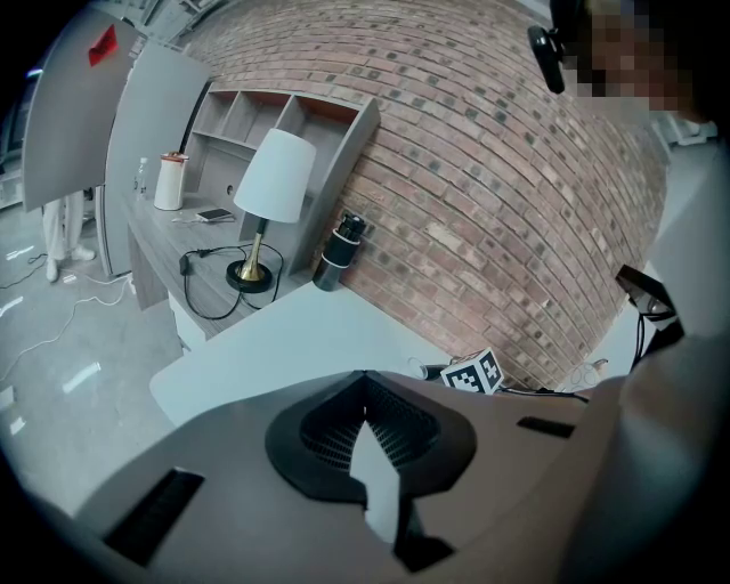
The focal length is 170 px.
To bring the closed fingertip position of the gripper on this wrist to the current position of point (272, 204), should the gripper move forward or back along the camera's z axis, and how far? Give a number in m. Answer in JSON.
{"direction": "forward", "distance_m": 0.191}

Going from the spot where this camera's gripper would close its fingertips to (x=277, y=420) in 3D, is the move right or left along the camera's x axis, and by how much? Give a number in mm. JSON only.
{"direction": "left", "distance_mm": 40}

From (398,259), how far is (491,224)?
32.6 cm

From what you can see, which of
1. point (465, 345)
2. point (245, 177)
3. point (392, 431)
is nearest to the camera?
point (392, 431)

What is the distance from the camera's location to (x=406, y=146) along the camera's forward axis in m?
0.446

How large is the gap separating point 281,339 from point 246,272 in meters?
0.216

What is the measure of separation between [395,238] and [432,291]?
8.81 inches

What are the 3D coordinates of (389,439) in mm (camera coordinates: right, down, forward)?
(16, 90, 83)

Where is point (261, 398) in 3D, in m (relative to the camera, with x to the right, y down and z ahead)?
(-0.049, 0.054, 0.069)

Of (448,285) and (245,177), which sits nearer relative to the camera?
(245,177)

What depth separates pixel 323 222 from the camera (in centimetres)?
57.0

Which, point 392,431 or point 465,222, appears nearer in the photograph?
point 392,431

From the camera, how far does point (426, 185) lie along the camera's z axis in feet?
1.552

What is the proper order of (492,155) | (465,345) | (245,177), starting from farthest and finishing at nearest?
1. (465,345)
2. (492,155)
3. (245,177)

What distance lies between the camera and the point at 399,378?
9.7 cm

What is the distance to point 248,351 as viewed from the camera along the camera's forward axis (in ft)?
0.903

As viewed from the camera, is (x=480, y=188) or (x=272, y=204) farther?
(x=480, y=188)

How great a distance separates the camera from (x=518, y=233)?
1.423 ft

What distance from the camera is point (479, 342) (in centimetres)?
58.7

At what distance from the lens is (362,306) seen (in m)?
0.610

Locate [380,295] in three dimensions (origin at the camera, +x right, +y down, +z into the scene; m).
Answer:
(0.066, 0.027, 0.638)

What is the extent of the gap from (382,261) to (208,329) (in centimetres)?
52.6

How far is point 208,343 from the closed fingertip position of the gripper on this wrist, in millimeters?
312

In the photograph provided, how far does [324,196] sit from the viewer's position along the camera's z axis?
1.535ft

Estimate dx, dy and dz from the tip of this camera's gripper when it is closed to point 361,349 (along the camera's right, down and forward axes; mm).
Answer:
(-12, 106, 326)

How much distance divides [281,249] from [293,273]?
5.75 inches

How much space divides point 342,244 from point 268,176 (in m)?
0.259
